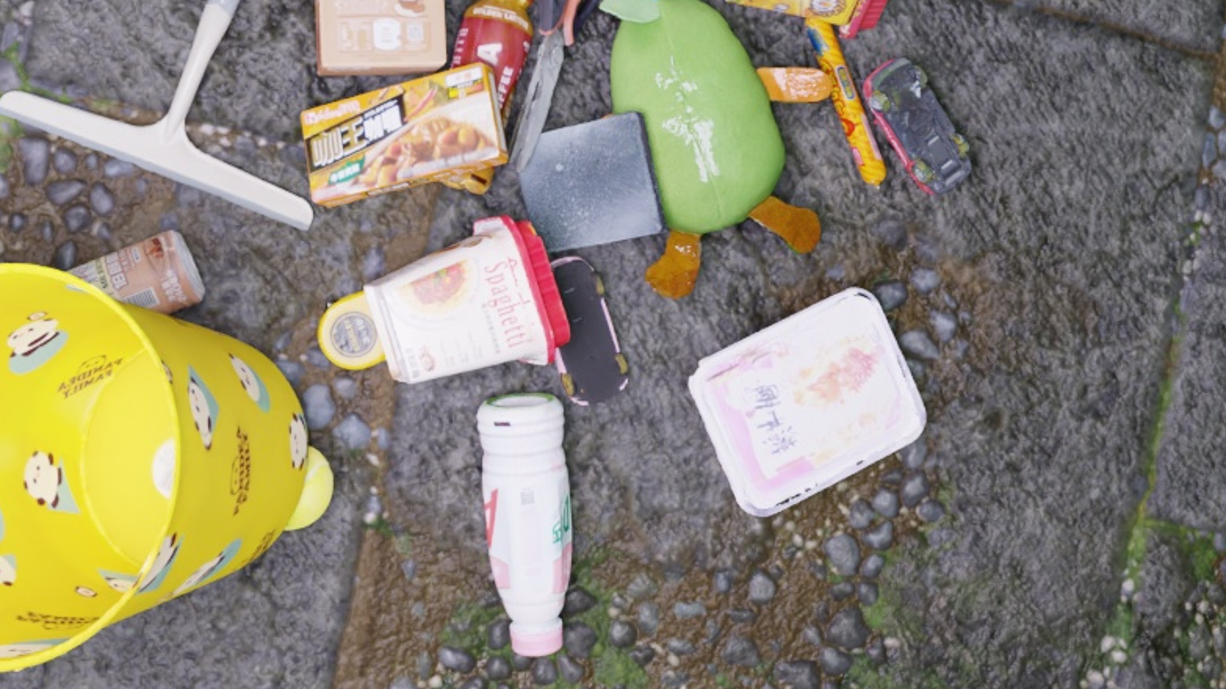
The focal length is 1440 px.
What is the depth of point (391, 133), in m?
1.074
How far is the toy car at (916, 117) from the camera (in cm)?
120.9
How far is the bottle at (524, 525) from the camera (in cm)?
111.9
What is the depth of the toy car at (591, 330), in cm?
114.7
